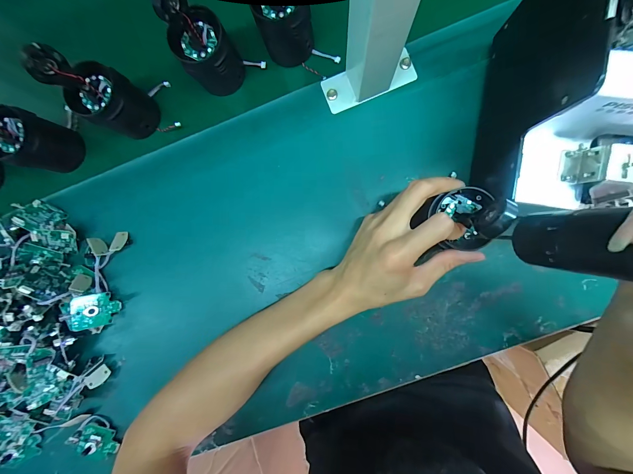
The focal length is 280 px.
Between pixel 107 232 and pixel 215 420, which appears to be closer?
pixel 215 420

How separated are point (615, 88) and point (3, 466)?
66.6 cm

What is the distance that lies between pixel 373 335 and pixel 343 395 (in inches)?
2.95

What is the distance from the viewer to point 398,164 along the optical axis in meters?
0.37

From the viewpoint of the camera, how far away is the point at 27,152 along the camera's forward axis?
0.960ft

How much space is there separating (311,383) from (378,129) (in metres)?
0.32

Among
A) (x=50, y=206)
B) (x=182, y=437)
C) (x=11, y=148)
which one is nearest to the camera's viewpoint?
(x=182, y=437)

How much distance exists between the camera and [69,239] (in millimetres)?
315

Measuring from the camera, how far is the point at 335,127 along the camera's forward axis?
363 millimetres

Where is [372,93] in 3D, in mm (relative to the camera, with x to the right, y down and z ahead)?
(62, -158, 305)

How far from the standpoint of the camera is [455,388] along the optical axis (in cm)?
40.3

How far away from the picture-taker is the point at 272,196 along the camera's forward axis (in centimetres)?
39.8

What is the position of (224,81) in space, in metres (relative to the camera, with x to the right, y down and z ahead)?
(-0.100, -0.169, 0.301)

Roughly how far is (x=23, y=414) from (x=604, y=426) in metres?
0.56

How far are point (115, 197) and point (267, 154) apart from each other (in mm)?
193

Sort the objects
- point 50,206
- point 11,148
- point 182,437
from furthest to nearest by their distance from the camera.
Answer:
point 50,206
point 11,148
point 182,437

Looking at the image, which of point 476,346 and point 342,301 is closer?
point 342,301

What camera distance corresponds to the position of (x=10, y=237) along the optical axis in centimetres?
32.1

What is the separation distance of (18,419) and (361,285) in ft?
1.35

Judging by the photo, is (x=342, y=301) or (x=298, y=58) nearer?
(x=342, y=301)

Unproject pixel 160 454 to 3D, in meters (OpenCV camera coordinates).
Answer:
(-0.137, 0.191, 0.244)

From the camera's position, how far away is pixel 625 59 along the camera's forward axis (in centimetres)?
15.2

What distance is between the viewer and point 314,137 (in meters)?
0.37
